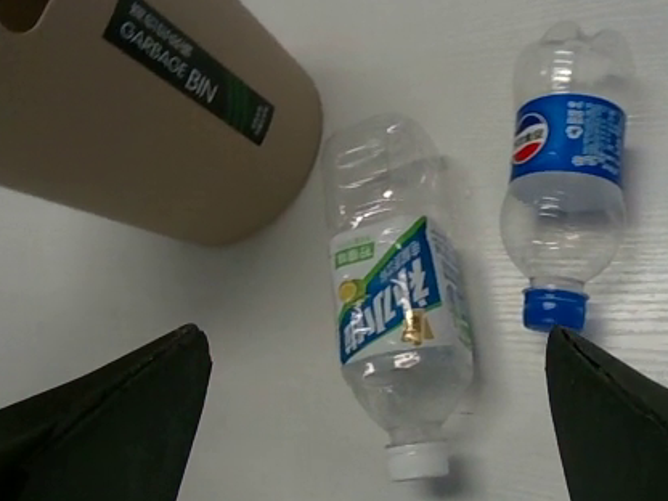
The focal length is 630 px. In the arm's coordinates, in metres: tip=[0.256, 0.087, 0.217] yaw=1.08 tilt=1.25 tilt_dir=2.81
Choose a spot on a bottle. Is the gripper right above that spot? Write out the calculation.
Bottle: pixel (397, 285)
Where the gripper would land: (566, 418)
Error right in the picture ≈ -0.065 m
Error up in the picture ≈ 0.062 m
Picture right, in the arm's axes = (cos(yaw), sin(yaw)) = (cos(1.08), sin(1.08)) = (0.471, 0.882)
Picture up, in the arm's axes = (-sin(yaw), cos(yaw)) = (-0.882, 0.471)
Move = error right · picture right + error up · picture up = -0.065 · (0.471, 0.882) + 0.062 · (-0.882, 0.471) = (-0.085, -0.028) m
Target = tip + move = (0.256, 0.087) + (-0.085, -0.028) = (0.171, 0.059) m
Length of the move = √((-0.085)² + (-0.028)²) = 0.089 m
Lined up (within 0.02 m)? 0.089 ≥ 0.02, so no
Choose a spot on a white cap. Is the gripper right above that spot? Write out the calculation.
White cap: pixel (423, 460)
Where the gripper would land: (566, 418)
Error right in the picture ≈ -0.061 m
Error up in the picture ≈ -0.021 m
Picture right, in the arm's axes = (cos(yaw), sin(yaw)) = (cos(1.08), sin(1.08)) = (0.471, 0.882)
Picture up, in the arm's axes = (-sin(yaw), cos(yaw)) = (-0.882, 0.471)
Move = error right · picture right + error up · picture up = -0.061 · (0.471, 0.882) + (-0.021) · (-0.882, 0.471) = (-0.010, -0.064) m
Target = tip + move = (0.256, 0.087) + (-0.010, -0.064) = (0.246, 0.023) m
Length of the move = √((-0.010)² + (-0.064)²) = 0.065 m
Lined up (within 0.02 m)? 0.065 ≥ 0.02, so no
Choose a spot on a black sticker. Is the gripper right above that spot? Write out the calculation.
Black sticker: pixel (137, 28)
Where the gripper would land: (566, 418)
Error right in the picture ≈ -0.150 m
Error up in the picture ≈ 0.169 m
Picture right, in the arm's axes = (cos(yaw), sin(yaw)) = (cos(1.08), sin(1.08)) = (0.471, 0.882)
Picture up, in the arm's axes = (-sin(yaw), cos(yaw)) = (-0.882, 0.471)
Move = error right · picture right + error up · picture up = -0.150 · (0.471, 0.882) + 0.169 · (-0.882, 0.471) = (-0.220, -0.053) m
Target = tip + move = (0.256, 0.087) + (-0.220, -0.053) = (0.036, 0.034) m
Length of the move = √((-0.220)² + (-0.053)²) = 0.226 m
Lined up (within 0.02 m)? 0.226 ≥ 0.02, so no
